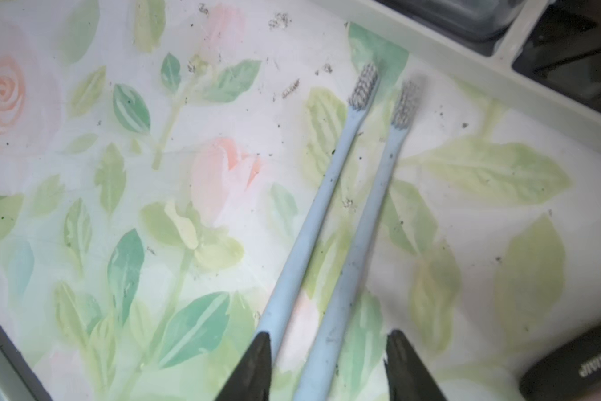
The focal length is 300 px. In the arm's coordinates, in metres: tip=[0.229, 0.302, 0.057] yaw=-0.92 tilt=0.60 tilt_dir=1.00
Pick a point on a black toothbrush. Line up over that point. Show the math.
Black toothbrush: at (592, 356)
Going straight down, the gripper lands at: (352, 298)
Offset right in the picture ≈ 0.094 m
Offset up in the picture ≈ -0.012 m
Picture right, in the arm's axes = (cos(yaw), sin(yaw)) = (cos(-0.92), sin(-0.92)) = (0.606, -0.796)
Picture up, in the arm's axes = (-sin(yaw), cos(yaw)) = (0.796, 0.606)
Move = offset right × picture right + offset up × picture up = 0.094 × (0.606, -0.796) + (-0.012) × (0.796, 0.606) = (0.047, -0.082) m
Goal = tip + move = (0.229, 0.302) + (0.047, -0.082) = (0.276, 0.220) m
Distance to move = √(0.047² + (-0.082)²) = 0.095 m
Lined up already (within 0.02 m)? 0.095 ≥ 0.02, so no
